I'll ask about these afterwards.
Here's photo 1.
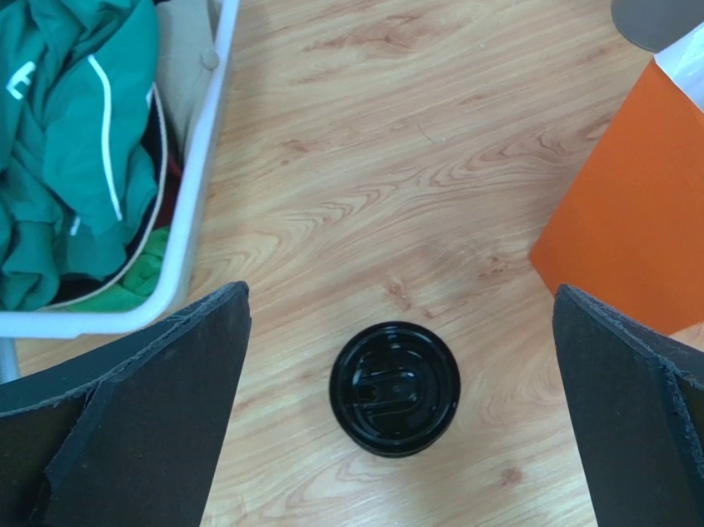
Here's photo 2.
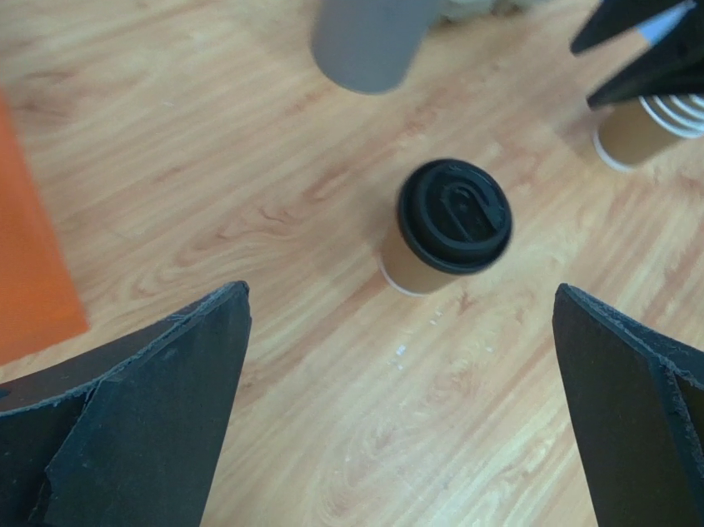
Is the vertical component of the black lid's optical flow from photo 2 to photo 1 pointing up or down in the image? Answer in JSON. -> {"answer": "down"}
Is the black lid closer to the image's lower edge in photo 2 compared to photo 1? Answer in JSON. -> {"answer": "no"}
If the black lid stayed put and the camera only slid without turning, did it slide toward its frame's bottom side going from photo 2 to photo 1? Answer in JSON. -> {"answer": "no"}
